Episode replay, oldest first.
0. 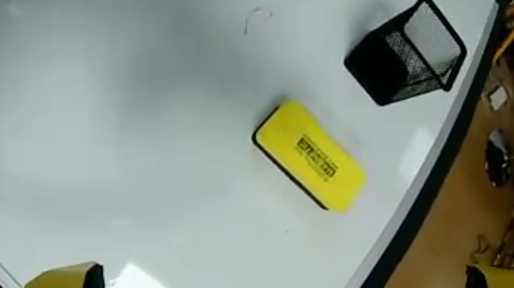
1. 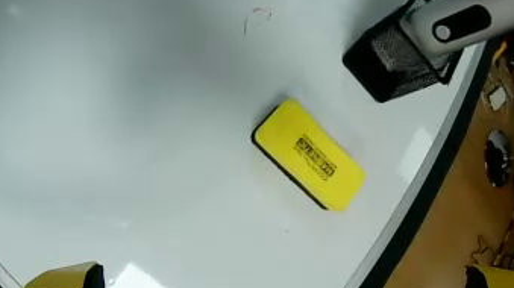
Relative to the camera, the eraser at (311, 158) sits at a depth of 28.3 centimeters.
